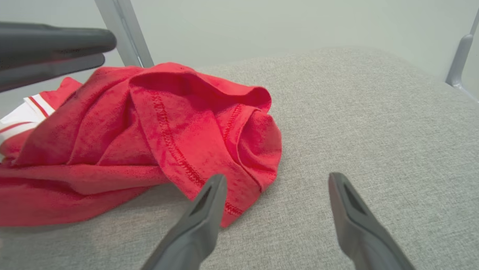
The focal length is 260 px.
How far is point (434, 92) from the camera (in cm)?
30.8
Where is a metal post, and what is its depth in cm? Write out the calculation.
Position in the image: (117, 15)
Edge pixels: (105, 24), (134, 13)
Size in the image = √((134 − 105)² + (24 − 13)²) = 31 px
Real size ≈ 7.4 cm
Distance from the camera = focal length × real size / size in the image = 260 × 7.4 / 31 = 62.1 cm
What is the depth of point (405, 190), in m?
0.197
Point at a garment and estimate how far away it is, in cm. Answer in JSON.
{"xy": [143, 124], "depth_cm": 16.4}
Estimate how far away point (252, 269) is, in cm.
16.2
